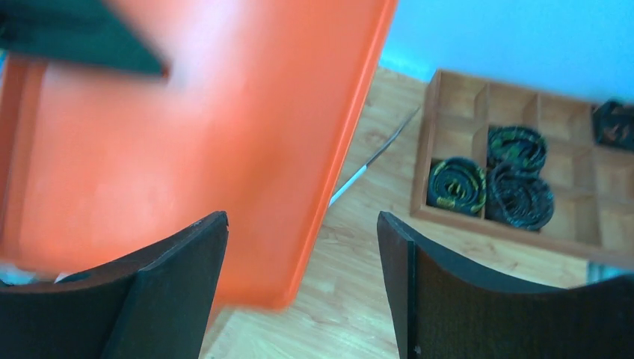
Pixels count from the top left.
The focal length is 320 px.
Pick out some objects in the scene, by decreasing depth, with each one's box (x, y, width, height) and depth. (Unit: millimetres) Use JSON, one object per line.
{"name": "dark green object", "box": [592, 100, 42, 52], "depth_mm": 501}
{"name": "wooden compartment box", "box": [411, 70, 223, 198], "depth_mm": 478}
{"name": "rolled dark green cloth", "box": [487, 126, 61, 49], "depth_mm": 472}
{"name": "rolled dark green cloth", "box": [428, 157, 59, 58], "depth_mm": 470}
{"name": "rolled dark green cloth", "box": [485, 162, 69, 68], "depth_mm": 449}
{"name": "orange plastic tray", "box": [0, 0, 396, 309], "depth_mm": 207}
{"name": "dark green object", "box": [0, 0, 167, 76], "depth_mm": 175}

